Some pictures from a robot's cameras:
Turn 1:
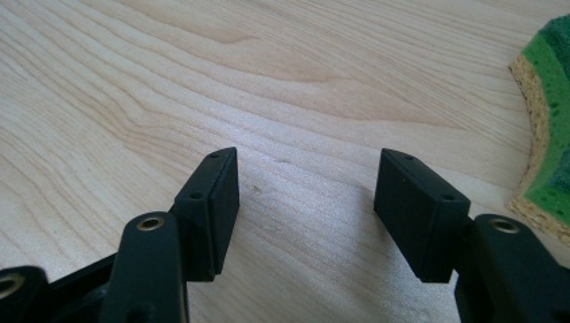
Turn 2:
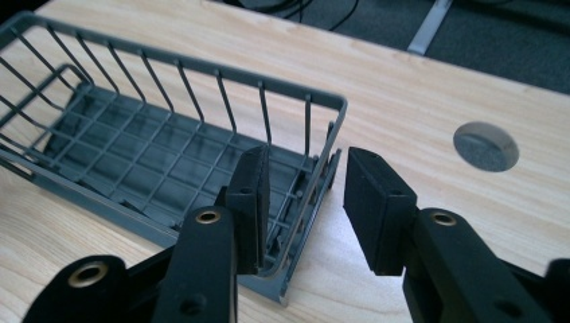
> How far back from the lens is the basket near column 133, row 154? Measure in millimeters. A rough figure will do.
220 mm
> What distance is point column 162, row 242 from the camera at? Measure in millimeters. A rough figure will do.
212 mm
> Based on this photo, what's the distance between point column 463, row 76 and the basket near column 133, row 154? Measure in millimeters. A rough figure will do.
303 mm
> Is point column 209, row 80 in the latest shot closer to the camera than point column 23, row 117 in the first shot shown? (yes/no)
no
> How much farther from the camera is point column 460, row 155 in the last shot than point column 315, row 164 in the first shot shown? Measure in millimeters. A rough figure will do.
126 mm
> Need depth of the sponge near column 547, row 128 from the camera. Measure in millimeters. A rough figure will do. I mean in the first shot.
114 mm
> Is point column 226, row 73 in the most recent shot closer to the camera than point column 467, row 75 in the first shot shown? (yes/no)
no
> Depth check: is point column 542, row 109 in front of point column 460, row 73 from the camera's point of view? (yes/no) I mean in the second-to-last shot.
yes
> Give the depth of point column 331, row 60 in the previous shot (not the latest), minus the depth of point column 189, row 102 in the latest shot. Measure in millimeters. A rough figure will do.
-140 mm
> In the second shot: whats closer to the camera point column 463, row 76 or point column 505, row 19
point column 463, row 76
